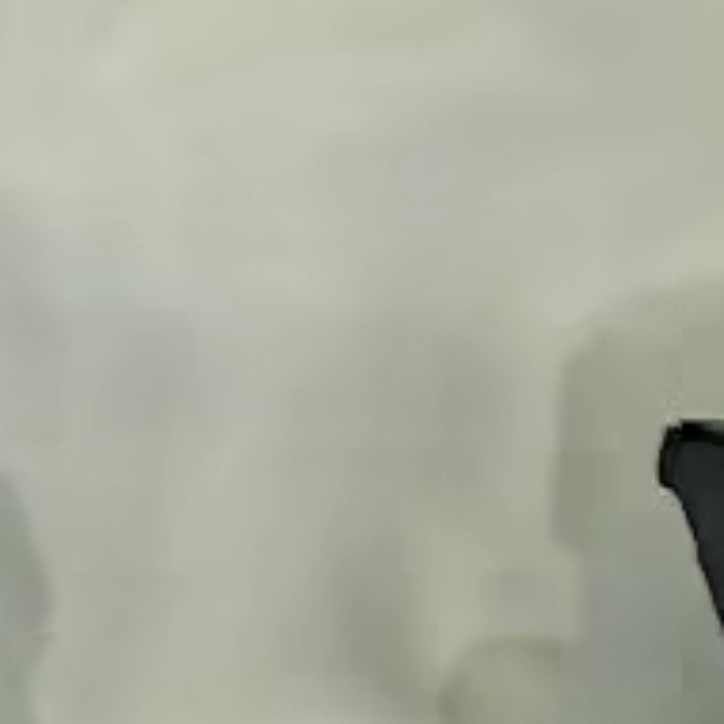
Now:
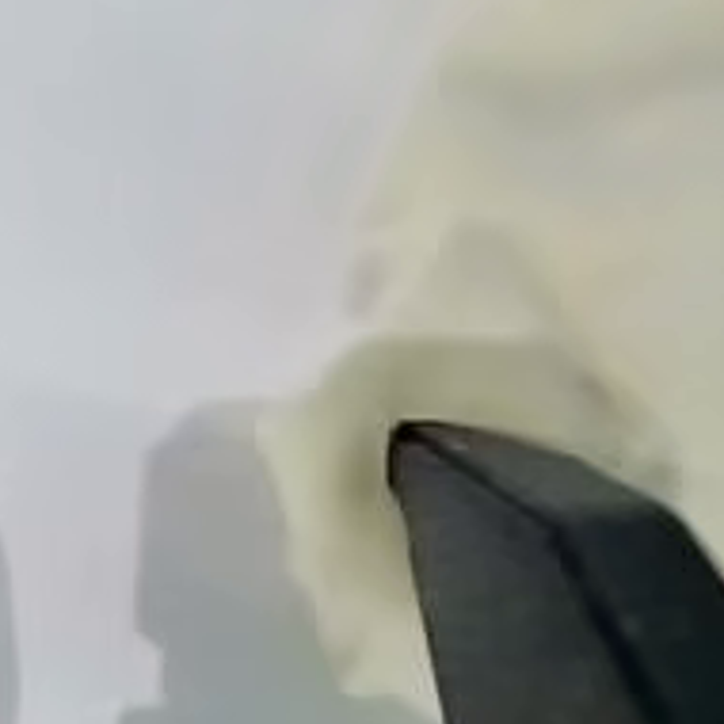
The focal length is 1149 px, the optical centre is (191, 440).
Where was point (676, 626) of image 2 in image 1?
on the gripper
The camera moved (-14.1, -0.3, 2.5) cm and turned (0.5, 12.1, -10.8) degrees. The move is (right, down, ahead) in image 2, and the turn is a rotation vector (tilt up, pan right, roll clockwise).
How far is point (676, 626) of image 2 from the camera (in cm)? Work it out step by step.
Same point in image 1: it moves with the camera, so can't triangulate
Estimated depth ~ 6.3 cm
